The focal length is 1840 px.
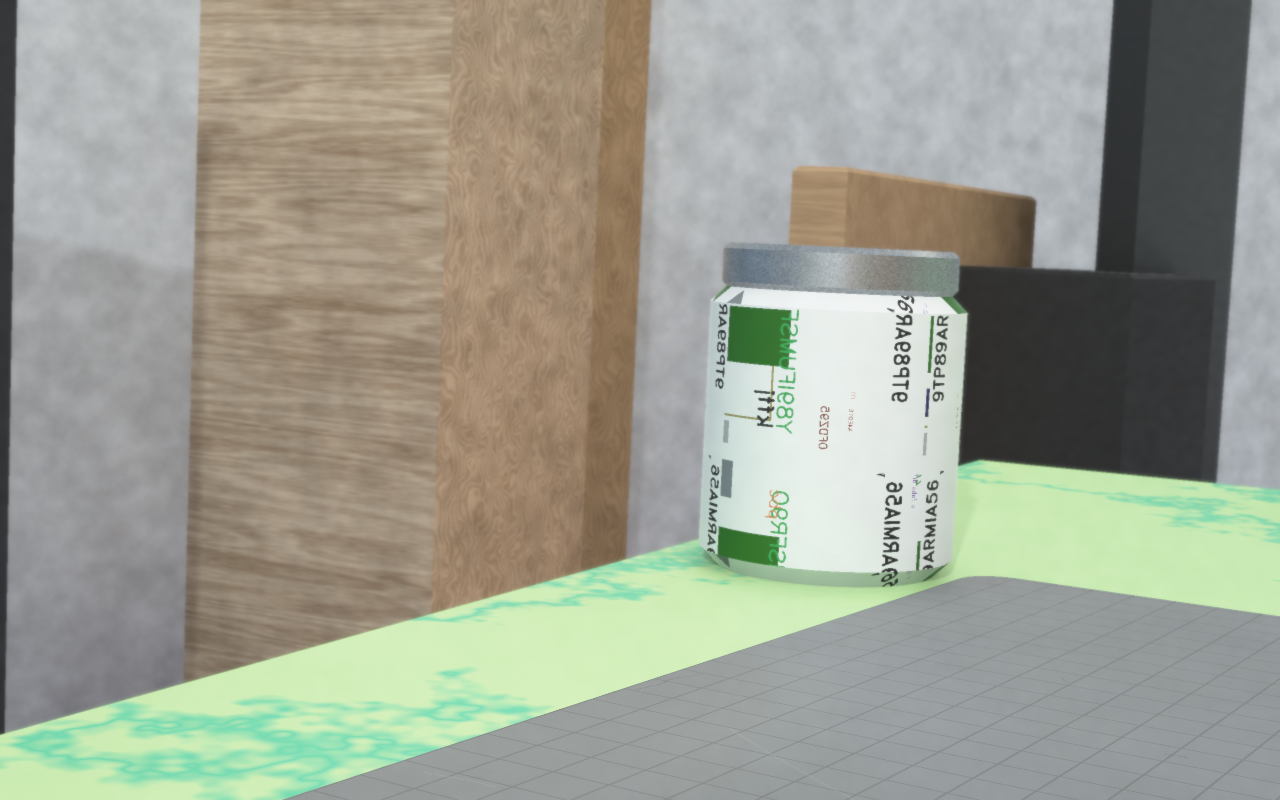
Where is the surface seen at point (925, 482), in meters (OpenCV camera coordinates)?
(0.093, 0.027, 0.596)

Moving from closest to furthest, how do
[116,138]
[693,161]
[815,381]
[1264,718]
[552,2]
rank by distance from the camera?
[1264,718]
[815,381]
[552,2]
[116,138]
[693,161]

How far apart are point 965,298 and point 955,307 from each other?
1.040 metres

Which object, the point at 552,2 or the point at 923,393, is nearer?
the point at 923,393

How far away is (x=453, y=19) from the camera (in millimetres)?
1711

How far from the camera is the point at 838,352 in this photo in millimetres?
583

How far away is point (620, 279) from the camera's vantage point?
301.0 cm

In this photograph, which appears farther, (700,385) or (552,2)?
(700,385)

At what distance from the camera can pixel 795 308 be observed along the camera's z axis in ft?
1.920

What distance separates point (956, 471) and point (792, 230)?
85.4 cm

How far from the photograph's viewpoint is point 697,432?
10.312ft

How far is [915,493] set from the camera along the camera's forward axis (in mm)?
594

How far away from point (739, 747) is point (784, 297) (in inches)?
8.78

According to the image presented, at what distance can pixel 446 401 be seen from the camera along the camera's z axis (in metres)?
1.752

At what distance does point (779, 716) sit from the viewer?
42.4 centimetres

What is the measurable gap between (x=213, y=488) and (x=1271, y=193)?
8.203 feet

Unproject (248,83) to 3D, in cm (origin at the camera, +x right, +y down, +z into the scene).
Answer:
(-38.8, -31.4, 182.3)

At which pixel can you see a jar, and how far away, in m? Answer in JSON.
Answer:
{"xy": [833, 414], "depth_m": 0.585}
